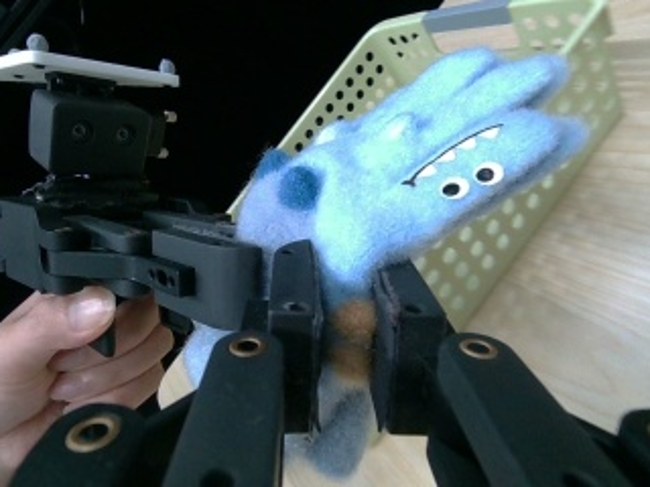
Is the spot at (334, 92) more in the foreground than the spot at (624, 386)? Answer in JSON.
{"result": false}

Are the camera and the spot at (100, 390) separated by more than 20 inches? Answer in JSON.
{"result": false}

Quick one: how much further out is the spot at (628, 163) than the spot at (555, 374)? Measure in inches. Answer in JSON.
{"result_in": 1.5}

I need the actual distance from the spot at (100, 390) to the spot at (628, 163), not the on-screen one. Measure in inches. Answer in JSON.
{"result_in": 12.1}

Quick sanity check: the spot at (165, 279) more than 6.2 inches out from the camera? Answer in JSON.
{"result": false}

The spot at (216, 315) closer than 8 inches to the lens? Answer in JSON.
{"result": true}

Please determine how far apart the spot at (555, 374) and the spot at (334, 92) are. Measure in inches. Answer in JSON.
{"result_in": 11.2}

